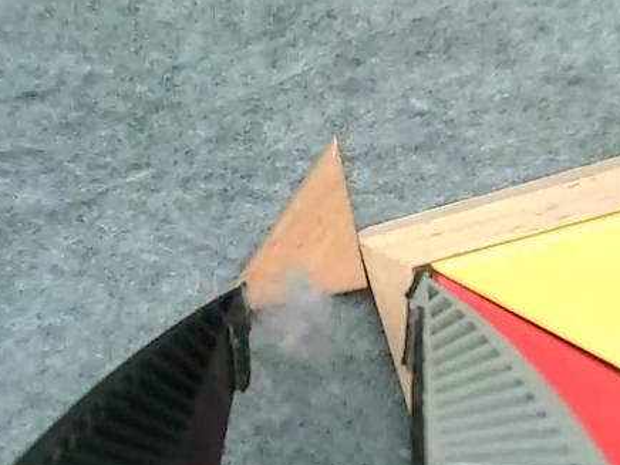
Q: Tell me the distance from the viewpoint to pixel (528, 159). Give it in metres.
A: 0.145
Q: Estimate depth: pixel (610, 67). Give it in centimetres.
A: 13.9
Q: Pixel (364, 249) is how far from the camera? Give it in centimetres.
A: 14.9
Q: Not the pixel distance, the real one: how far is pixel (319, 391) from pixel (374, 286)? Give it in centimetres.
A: 3.3
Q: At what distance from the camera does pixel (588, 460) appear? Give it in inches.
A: 3.2
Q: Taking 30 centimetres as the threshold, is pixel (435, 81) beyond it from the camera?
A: no
